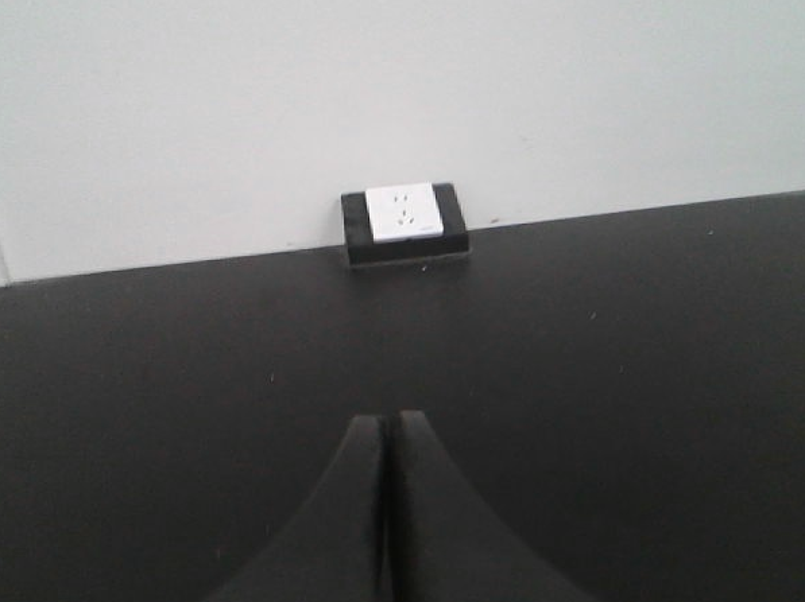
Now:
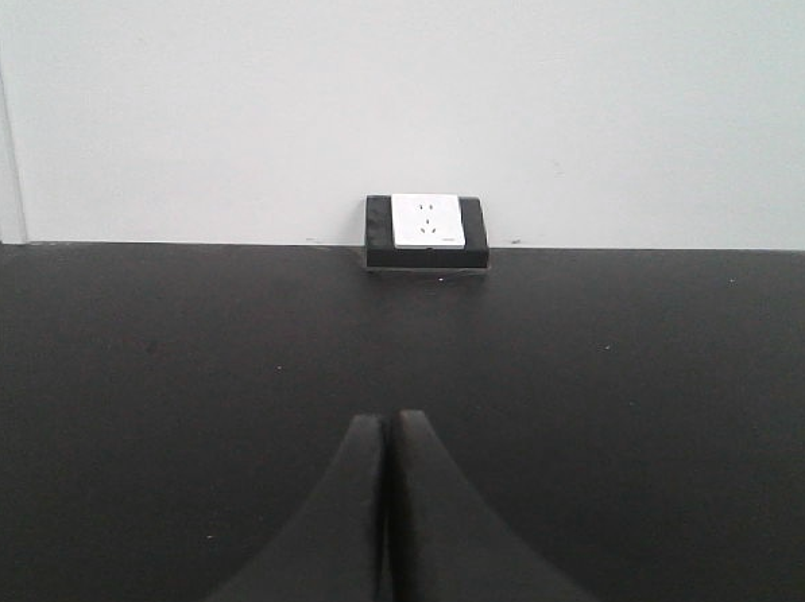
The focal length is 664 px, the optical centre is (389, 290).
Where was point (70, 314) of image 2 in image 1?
[60, 350]
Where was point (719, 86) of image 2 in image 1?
[676, 42]
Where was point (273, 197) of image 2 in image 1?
[248, 207]
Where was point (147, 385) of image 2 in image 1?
[142, 411]
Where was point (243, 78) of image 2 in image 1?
[202, 93]
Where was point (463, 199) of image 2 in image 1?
[436, 186]
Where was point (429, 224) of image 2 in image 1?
[406, 215]
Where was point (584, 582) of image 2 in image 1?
[585, 551]
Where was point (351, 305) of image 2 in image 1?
[337, 305]
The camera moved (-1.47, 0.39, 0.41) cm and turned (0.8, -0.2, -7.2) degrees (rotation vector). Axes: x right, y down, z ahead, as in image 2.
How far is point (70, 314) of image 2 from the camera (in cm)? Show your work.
In image 1: (60, 350)
Lens distortion: small
Without the rotation = (60, 350) rotated by (-0.8, 0.2, 7.2) degrees = (57, 318)
Shift in x = 57 - 70 = -13 px
Pixels from centre = 57 - 389 = -332 px
Depth = (focal length * move right - pixels from centre * move ahead) / shift = (664 * (-1.47) - (-332) * 0.41) / (-13) = (-976.08 - (-136.12)) / (-13) = -839.96 / (-13) = 64.6 cm
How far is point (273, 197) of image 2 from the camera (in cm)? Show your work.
In image 1: (248, 207)
Lens distortion: small
Without the rotation = (248, 207) rotated by (-0.8, 0.2, 7.2) degrees = (262, 200)
Shift in x = 262 - 273 = -11 px
Pixels from centre = 262 - 389 = -127 px
Depth = (focal length * move right - pixels from centre * move ahead) / shift = (664 * (-1.47) - (-127) * 0.41) / (-11) = (-976.08 - (-52.07)) / (-11) = -924.01 / (-11) = 84.0 cm
